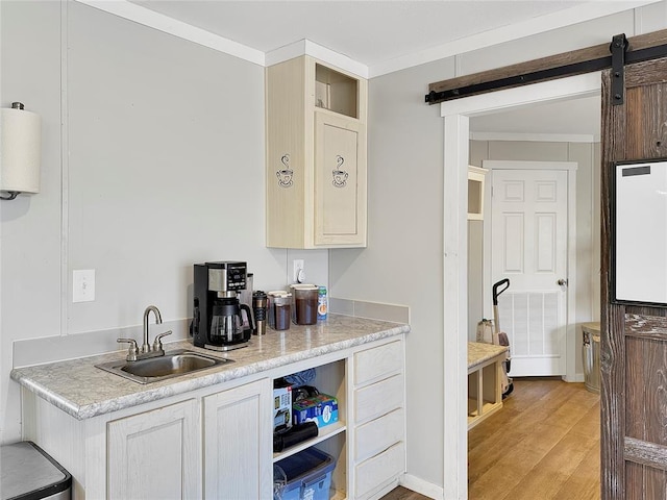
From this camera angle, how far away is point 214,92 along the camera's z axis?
2477mm

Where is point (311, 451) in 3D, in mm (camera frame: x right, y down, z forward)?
(-120, 1080, 2549)

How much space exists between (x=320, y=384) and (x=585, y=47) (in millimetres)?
2060

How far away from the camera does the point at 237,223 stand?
2.61m

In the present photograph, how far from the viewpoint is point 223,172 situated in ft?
8.32

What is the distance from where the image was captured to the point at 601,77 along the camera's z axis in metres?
2.04

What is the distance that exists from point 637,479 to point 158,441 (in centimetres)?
190

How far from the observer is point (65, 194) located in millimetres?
1938

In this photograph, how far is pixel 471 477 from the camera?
2.87 meters

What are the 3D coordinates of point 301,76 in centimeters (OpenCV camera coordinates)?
(-17, -92, 253)

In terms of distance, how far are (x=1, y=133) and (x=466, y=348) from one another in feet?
7.54

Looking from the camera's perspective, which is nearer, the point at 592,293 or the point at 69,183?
the point at 69,183

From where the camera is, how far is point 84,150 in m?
2.00

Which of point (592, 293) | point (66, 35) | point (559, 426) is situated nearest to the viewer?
point (66, 35)

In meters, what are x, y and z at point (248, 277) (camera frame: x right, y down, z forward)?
(-0.44, 0.14, 2.46)

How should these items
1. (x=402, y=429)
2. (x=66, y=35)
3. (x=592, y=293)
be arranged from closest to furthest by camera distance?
(x=66, y=35) < (x=402, y=429) < (x=592, y=293)

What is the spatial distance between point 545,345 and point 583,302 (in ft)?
1.88

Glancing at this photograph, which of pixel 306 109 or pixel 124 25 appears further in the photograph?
pixel 306 109

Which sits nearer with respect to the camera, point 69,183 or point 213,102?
point 69,183

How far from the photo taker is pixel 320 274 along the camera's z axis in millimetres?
3129

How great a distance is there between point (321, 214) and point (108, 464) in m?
1.57

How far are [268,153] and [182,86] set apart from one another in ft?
1.93

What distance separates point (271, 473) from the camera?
200 cm
